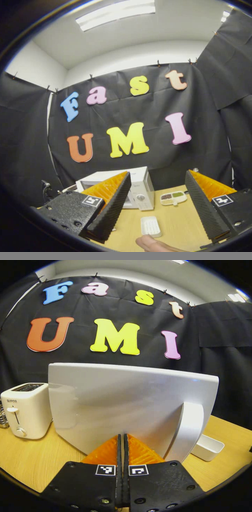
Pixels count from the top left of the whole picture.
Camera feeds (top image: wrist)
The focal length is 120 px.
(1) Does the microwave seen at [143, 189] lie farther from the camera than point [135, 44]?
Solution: No
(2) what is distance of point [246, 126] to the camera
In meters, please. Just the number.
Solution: 0.436
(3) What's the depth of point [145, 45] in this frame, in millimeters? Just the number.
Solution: 1455
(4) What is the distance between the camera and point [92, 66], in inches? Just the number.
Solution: 63.8
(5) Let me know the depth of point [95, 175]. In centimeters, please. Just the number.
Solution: 72.8
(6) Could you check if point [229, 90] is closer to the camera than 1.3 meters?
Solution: Yes
